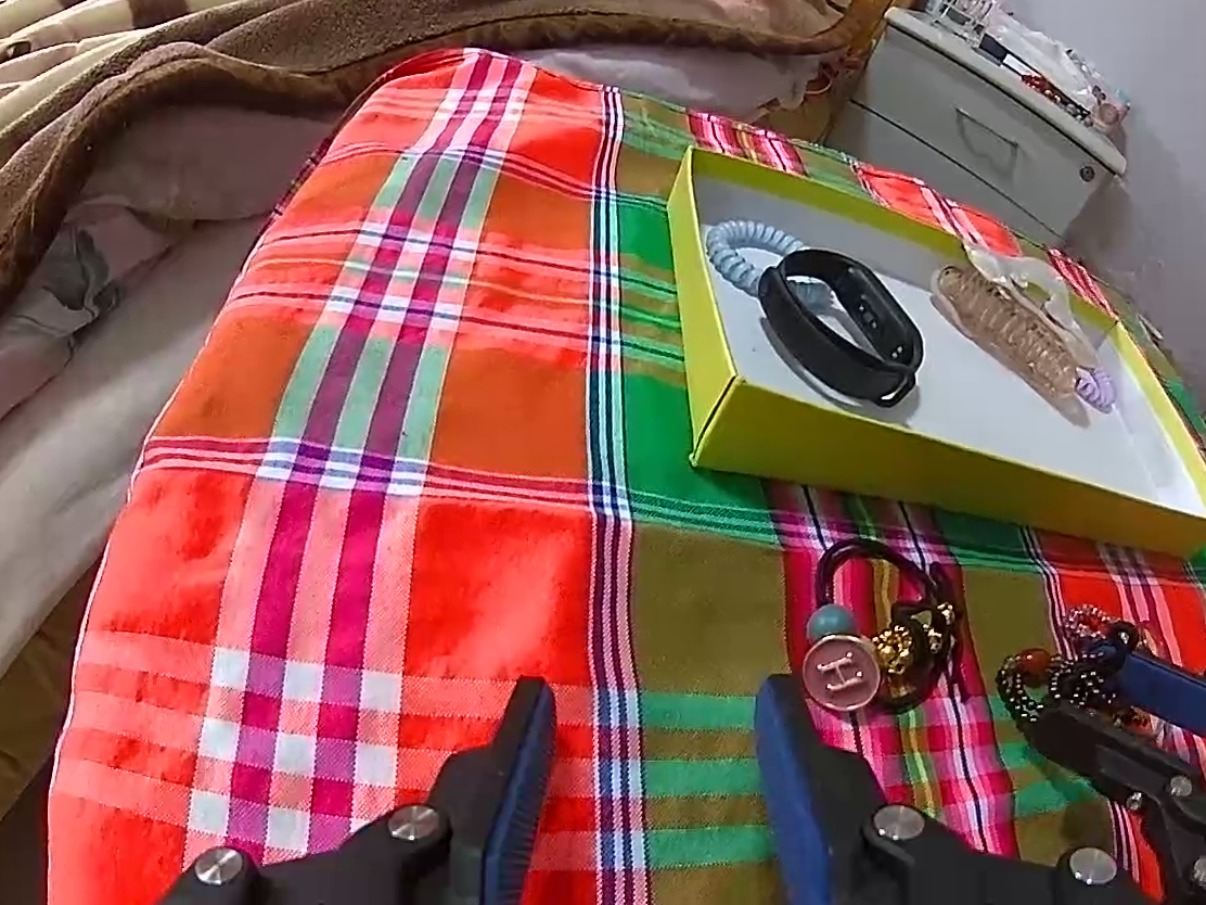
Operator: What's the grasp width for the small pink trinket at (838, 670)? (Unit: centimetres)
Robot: 2.0
